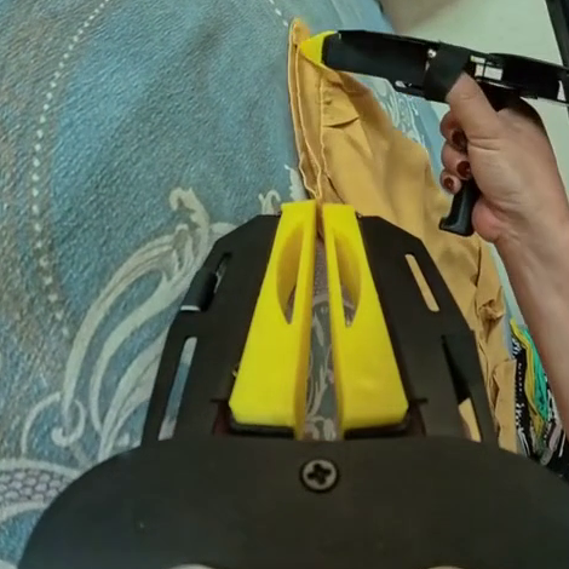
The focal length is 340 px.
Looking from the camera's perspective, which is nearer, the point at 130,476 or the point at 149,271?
the point at 130,476

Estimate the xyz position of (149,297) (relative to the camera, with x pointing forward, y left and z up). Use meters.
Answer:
(0.127, 0.052, -0.006)

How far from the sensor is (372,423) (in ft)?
0.219

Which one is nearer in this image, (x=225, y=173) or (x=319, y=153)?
(x=225, y=173)

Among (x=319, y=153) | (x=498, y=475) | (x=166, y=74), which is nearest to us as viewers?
(x=498, y=475)

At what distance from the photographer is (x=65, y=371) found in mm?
99

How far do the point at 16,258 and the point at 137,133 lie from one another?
72mm

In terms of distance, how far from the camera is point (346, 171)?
248 millimetres

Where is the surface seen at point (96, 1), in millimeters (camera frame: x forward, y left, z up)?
(111, 96, 127)

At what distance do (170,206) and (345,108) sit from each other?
0.204 meters

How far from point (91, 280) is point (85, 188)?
0.034 metres

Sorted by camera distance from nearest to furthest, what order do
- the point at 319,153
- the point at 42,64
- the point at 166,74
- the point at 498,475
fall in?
1. the point at 498,475
2. the point at 42,64
3. the point at 166,74
4. the point at 319,153

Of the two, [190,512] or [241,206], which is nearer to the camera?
[190,512]

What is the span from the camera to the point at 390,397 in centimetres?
6.9

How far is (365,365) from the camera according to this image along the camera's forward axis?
74 millimetres

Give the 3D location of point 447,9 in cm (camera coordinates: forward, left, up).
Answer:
(55.5, -37.4, 63.0)

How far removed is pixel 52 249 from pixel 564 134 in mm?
1094

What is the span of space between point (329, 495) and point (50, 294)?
0.330 ft

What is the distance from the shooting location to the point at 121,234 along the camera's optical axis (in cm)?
12.1

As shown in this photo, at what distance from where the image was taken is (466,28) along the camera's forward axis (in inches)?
22.62

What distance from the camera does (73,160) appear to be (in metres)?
0.108

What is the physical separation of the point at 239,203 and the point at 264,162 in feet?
0.130

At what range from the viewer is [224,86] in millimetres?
174
